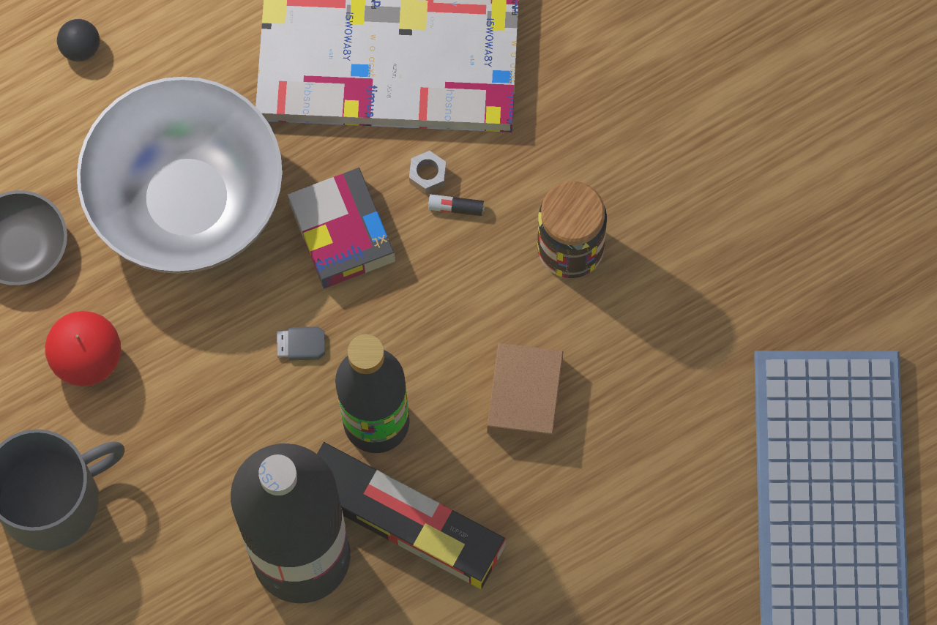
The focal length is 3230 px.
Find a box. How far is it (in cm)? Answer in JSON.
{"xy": [413, 519], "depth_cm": 285.1}
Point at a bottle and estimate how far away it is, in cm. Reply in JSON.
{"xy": [372, 396], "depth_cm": 275.1}
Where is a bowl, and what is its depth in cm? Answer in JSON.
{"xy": [29, 237], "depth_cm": 296.3}
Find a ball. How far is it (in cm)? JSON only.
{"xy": [78, 40], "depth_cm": 298.0}
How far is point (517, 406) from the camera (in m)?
2.887
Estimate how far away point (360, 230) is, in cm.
293.5
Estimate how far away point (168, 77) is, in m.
3.010
